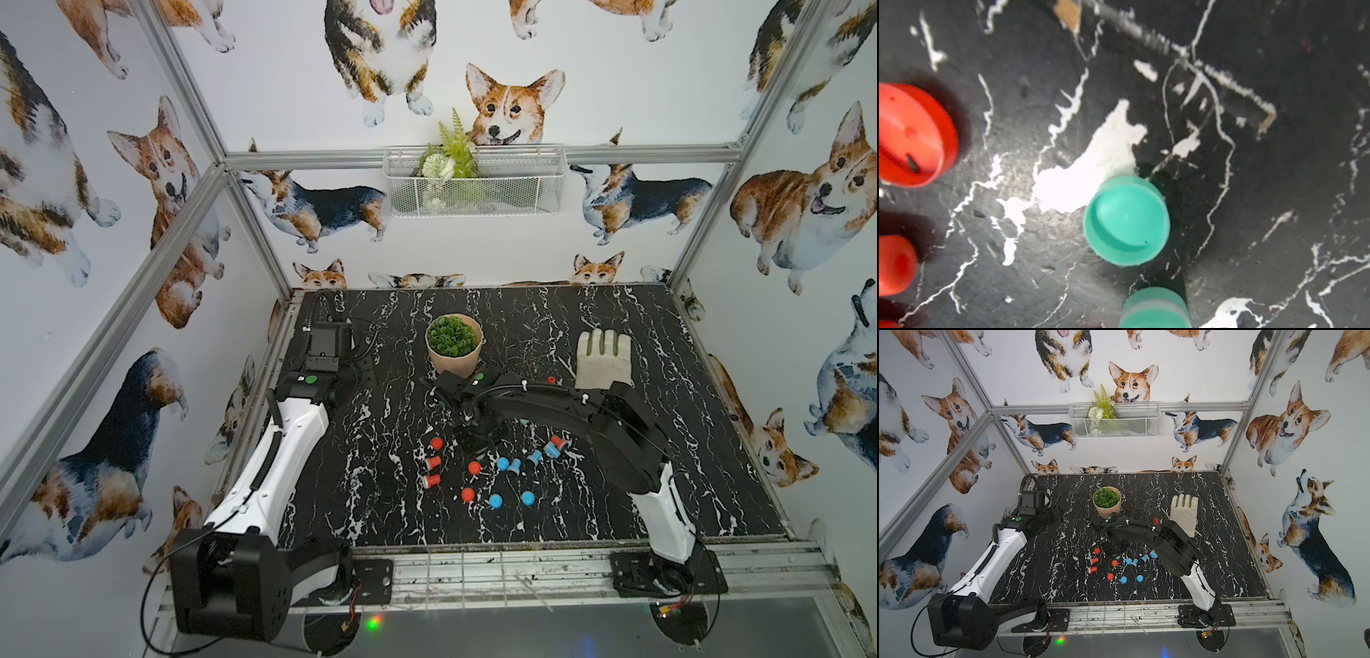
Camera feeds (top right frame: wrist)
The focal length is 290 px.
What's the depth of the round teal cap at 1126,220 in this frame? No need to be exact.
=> 4 inches
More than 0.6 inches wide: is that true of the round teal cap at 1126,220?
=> yep
